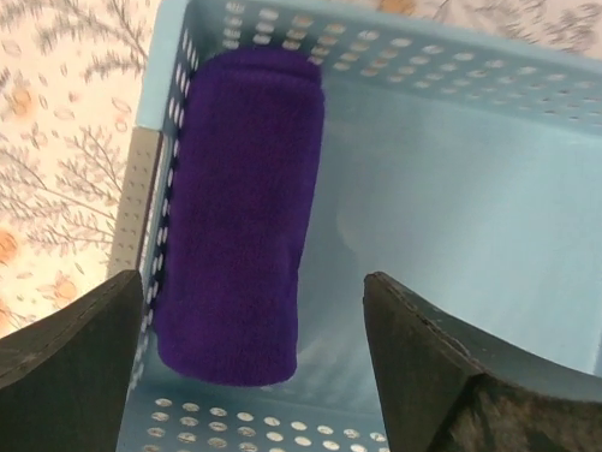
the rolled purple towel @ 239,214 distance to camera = 22.7 centimetres
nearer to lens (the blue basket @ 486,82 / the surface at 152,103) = The surface at 152,103
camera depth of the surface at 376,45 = 23.7 centimetres
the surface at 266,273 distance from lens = 23.3 centimetres
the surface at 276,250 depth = 23.6 centimetres
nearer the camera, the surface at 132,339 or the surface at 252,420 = The surface at 132,339
